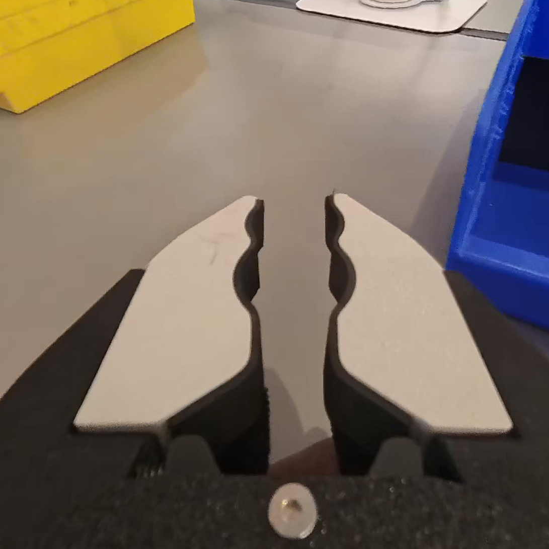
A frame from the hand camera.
(1) Tell me the depth offset from the surface at column 285, row 416 to the surface at column 107, row 94.
Solution: about 21.1 cm
(2) If I'm looking through this camera, how far away is the surface at column 243, row 78?
Solution: about 39.7 cm
(3) Is distance camera to the surface at column 477, row 35 smaller than 20 cm? Answer yes or no.
Solution: no
(4) What's the camera's distance to the surface at column 160, row 208?
Solution: about 27.8 cm
(5) Depth estimate for the surface at column 205, row 174, please.
Solution: about 29.9 cm
(6) I want to know how far the surface at column 233, row 71 is from the camera.
Solution: about 40.9 cm
(7) Please estimate how far the surface at column 233, row 71 lies from the surface at column 285, row 416.
Solution: about 35.9 cm
(8) Using depth, how far is the surface at column 477, row 35 from the surface at column 107, row 94?
Solution: about 41.1 cm
